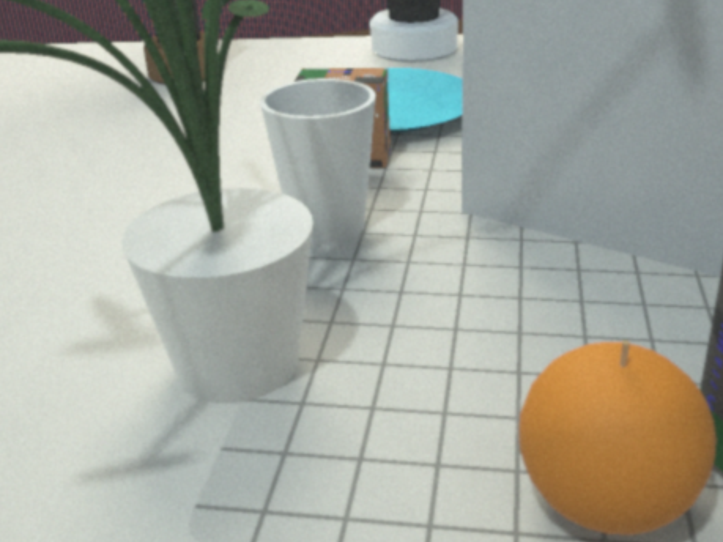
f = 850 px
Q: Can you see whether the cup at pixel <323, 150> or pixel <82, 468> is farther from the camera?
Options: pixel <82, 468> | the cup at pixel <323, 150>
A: the cup at pixel <323, 150>
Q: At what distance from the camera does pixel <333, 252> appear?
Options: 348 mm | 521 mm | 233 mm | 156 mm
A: 521 mm
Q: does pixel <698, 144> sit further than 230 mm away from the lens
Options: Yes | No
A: Yes
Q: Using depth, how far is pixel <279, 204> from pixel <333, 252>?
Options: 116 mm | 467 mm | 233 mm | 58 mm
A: 116 mm
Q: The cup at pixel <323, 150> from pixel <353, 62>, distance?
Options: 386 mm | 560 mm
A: 386 mm
